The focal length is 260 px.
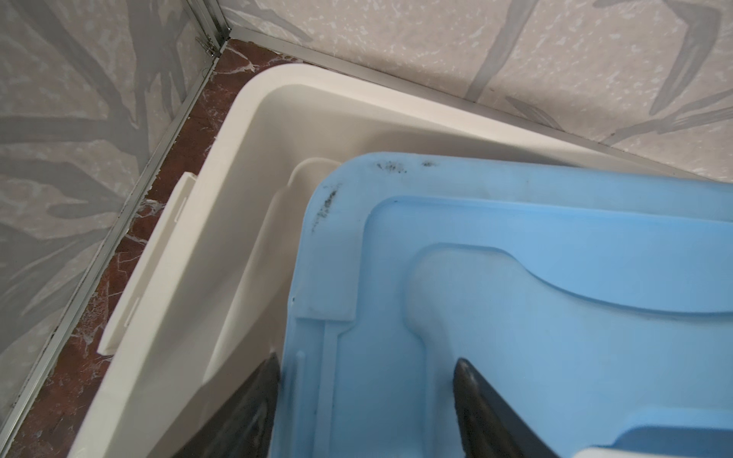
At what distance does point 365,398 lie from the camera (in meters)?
0.095

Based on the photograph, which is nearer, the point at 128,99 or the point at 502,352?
the point at 502,352

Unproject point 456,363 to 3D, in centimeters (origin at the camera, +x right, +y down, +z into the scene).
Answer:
(3.4, 4.7, 9.5)

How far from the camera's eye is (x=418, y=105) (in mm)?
148

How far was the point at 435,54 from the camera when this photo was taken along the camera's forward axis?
0.335 m

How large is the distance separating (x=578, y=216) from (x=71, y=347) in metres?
0.434

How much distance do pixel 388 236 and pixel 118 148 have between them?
1.270 ft

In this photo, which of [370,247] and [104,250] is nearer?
[370,247]

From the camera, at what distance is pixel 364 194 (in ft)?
0.364

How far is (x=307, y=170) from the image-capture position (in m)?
0.211

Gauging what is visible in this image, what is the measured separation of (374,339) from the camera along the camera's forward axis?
0.330 ft

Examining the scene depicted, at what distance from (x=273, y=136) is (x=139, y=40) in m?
0.296

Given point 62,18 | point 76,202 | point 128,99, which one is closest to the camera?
point 62,18

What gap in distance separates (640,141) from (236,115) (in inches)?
19.80

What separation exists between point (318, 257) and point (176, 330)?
8.6cm

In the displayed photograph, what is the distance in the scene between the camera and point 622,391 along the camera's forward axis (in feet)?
0.348

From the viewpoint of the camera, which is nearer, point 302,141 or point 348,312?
point 348,312

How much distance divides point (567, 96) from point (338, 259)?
15.57 inches

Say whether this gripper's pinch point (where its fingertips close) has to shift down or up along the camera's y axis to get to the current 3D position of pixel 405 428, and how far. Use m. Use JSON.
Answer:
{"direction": "down", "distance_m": 0.018}

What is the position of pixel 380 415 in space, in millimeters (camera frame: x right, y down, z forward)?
(6, 64, 94)

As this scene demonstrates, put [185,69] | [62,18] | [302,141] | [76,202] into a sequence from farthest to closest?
[185,69]
[76,202]
[62,18]
[302,141]

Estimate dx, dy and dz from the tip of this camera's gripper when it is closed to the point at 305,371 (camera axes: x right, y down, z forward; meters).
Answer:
(-0.021, -0.003, -0.002)

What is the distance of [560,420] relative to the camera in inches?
4.02

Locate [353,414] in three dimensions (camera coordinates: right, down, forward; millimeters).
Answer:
(-4, 63, 93)

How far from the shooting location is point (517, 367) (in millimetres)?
104

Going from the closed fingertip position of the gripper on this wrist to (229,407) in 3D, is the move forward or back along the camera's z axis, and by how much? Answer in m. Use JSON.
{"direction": "back", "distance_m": 0.023}

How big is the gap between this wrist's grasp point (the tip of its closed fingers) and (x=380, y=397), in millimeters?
10
